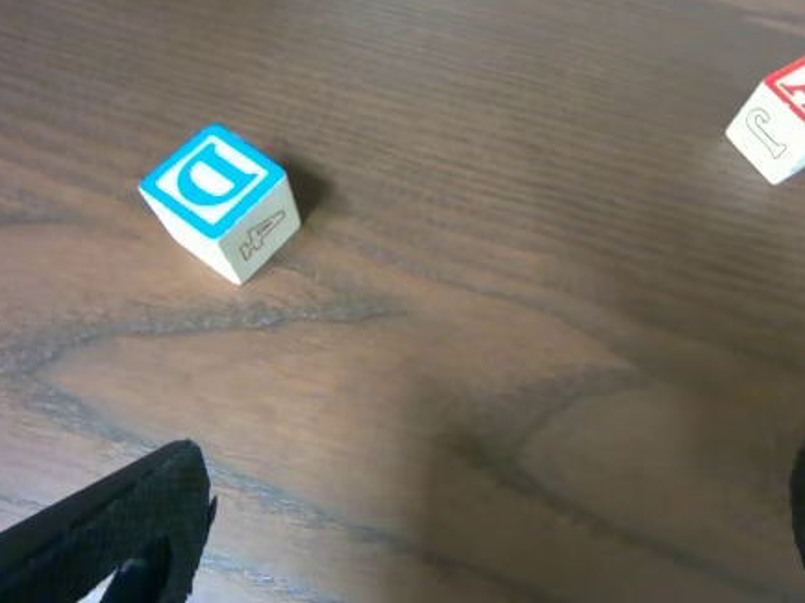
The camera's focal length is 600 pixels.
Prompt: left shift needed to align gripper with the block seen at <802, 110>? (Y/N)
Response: N

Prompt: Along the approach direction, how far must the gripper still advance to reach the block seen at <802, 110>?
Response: 14.1 cm from the fingertips.

